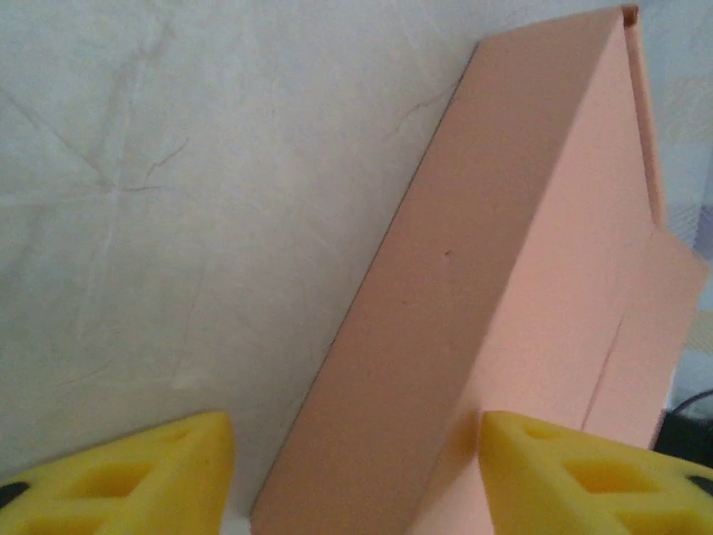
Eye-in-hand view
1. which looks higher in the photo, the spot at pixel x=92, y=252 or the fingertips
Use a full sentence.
The spot at pixel x=92, y=252 is higher in the photo.
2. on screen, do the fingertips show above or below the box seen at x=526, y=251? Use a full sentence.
The fingertips appear below the box seen at x=526, y=251 in the image.
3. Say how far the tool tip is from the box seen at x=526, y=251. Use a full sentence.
The box seen at x=526, y=251 is located 5.4 cm from the end effector's fingertips.
